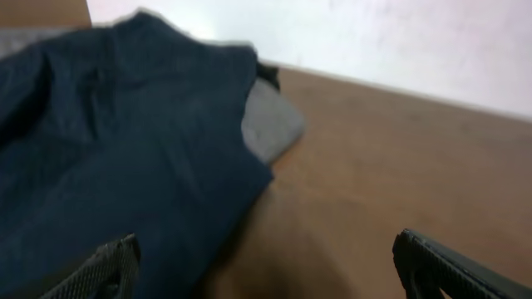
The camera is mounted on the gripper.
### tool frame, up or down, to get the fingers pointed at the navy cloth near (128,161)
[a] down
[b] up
a

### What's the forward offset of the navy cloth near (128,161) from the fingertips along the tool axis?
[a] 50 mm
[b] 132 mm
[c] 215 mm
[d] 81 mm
b

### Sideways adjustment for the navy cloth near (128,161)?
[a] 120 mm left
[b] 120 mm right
a

